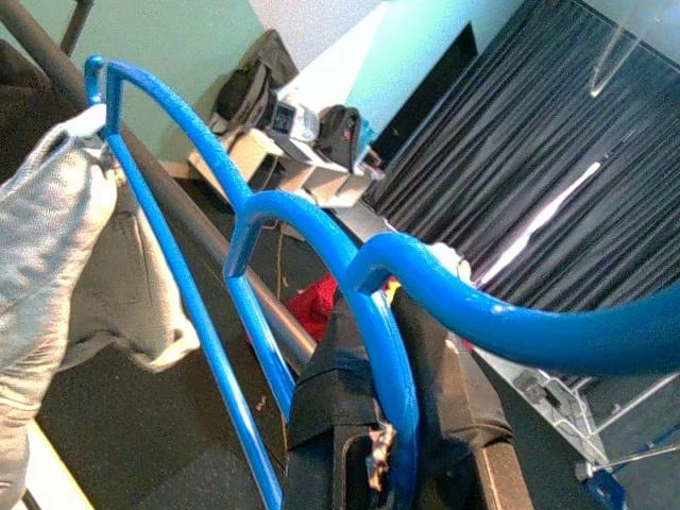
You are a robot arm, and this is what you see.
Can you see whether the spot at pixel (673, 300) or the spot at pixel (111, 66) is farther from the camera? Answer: the spot at pixel (111, 66)
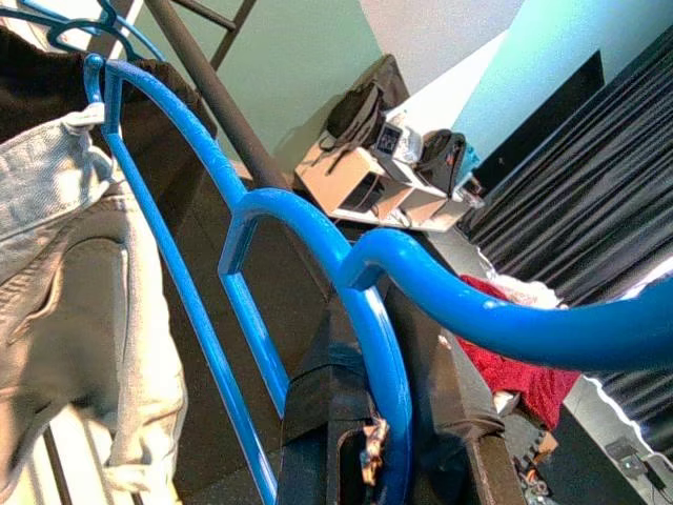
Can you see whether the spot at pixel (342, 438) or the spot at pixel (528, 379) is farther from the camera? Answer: the spot at pixel (528, 379)
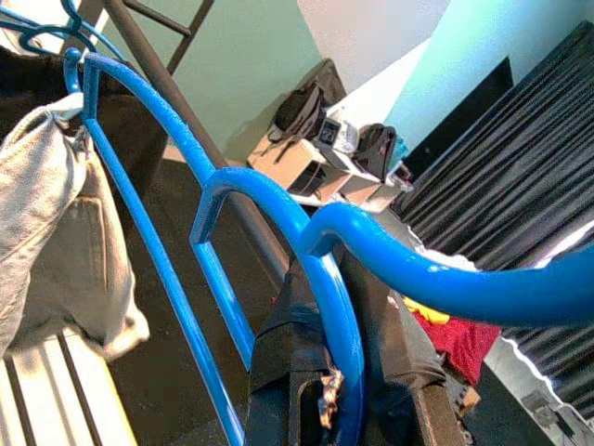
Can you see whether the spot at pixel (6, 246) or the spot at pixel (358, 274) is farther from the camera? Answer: the spot at pixel (6, 246)
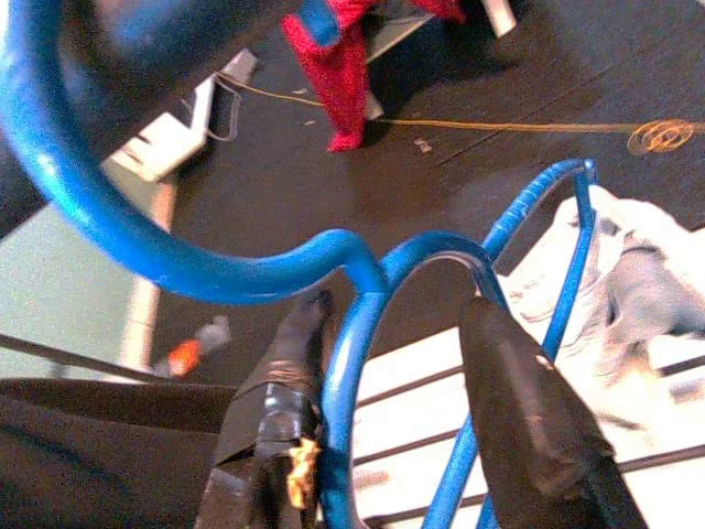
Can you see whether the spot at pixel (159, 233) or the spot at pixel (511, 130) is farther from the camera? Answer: the spot at pixel (511, 130)
